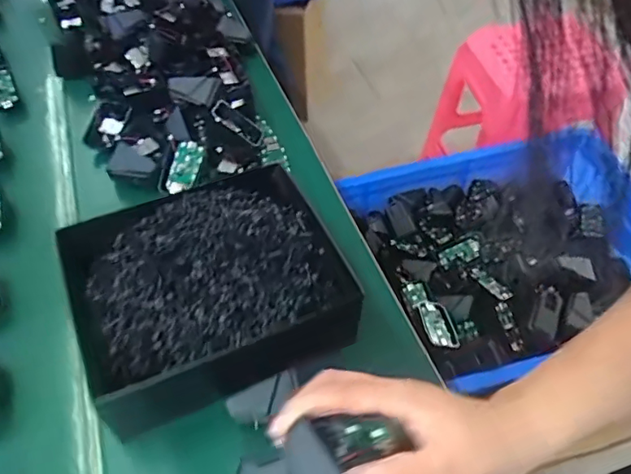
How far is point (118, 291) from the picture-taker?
1.435 feet

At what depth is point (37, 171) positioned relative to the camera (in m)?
0.686

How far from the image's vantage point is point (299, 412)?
0.949 ft

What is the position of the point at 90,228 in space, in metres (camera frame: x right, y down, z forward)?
(-0.206, -0.008, 0.479)

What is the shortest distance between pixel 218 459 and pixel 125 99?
1.464 ft

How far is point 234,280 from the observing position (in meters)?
0.452

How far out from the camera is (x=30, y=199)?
2.112 ft

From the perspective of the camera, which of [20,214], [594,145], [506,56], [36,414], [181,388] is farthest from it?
[506,56]

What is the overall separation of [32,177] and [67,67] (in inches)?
6.98

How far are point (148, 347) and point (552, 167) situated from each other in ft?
2.558

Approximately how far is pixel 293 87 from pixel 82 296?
3.981 ft

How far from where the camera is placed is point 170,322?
16.88 inches

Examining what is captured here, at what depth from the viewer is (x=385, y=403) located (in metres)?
0.299

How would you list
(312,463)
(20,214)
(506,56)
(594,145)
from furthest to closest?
1. (506,56)
2. (594,145)
3. (20,214)
4. (312,463)

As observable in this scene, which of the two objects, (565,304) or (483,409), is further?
(565,304)

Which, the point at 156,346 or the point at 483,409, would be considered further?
the point at 156,346

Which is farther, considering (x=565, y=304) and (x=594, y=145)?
(x=594, y=145)

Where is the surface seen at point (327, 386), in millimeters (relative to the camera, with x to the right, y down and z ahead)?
(7, 85, 305)

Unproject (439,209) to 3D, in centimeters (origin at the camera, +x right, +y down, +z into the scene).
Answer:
(21.1, -4.7, 91.7)

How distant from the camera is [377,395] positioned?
0.987ft

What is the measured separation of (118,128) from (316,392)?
19.65 inches

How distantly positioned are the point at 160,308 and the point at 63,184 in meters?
0.279

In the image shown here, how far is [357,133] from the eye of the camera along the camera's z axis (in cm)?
159.0
